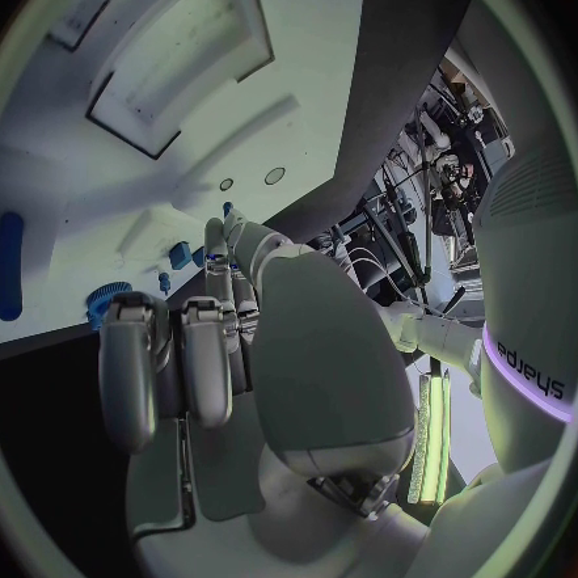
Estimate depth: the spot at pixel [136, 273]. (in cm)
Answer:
15.6
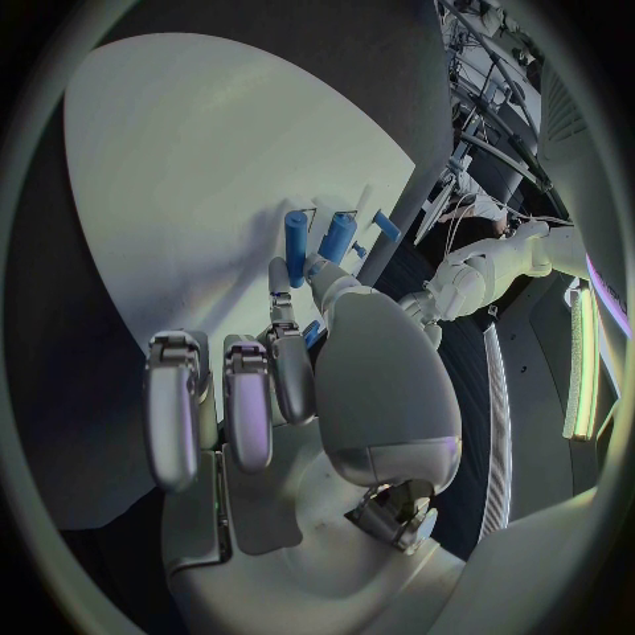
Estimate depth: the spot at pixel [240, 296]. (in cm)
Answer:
13.8
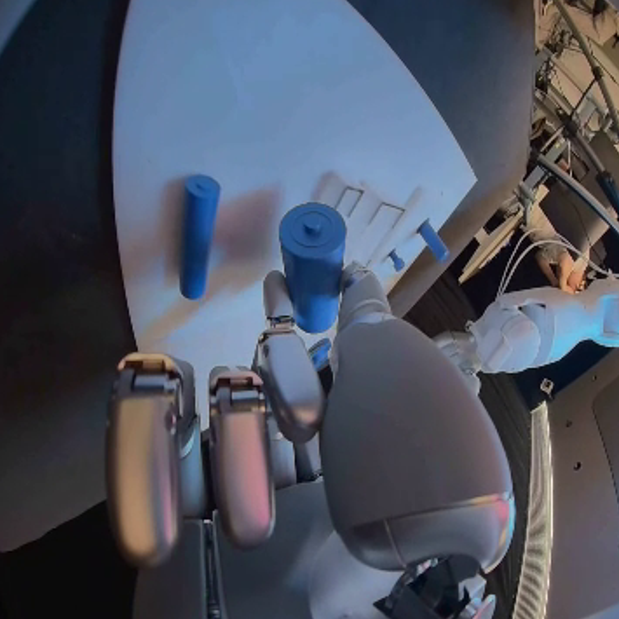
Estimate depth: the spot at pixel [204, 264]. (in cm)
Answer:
10.4
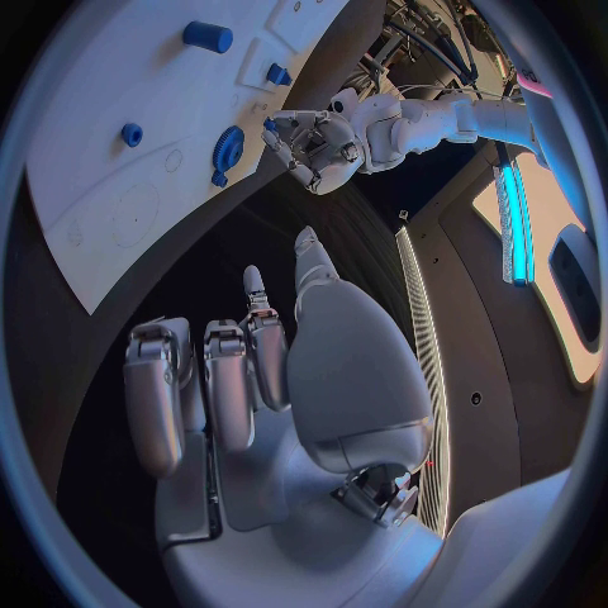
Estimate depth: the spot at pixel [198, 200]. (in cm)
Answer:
22.1
